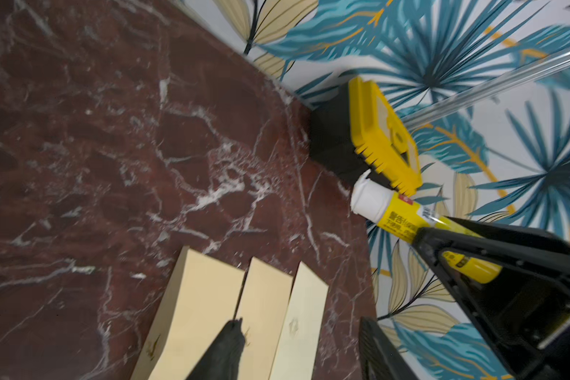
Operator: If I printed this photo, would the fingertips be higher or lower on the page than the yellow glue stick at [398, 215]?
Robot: lower
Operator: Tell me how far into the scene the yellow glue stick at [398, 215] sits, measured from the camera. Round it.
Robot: about 0.16 m
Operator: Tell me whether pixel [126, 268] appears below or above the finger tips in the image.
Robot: above
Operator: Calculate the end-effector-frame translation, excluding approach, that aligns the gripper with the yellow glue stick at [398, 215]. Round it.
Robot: 0.06 m to the right / 0.00 m up
